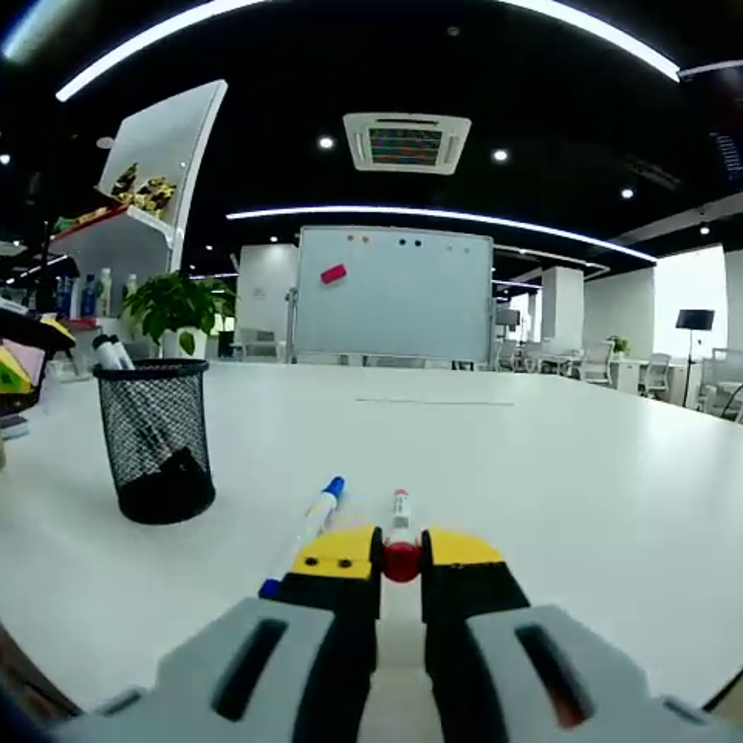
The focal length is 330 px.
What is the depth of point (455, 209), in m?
4.254
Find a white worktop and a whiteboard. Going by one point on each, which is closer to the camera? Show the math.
White worktop: pixel (592, 496), depth ≈ 21.9 cm
Whiteboard: pixel (393, 297), depth ≈ 140.2 cm
Depths: 21.9 < 140.2
Closer to the camera: white worktop
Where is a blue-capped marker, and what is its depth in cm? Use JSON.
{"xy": [315, 514], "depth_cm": 17.1}
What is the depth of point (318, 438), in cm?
35.1
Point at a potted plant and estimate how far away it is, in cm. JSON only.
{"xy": [171, 310], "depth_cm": 72.8}
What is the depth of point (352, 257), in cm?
137.0
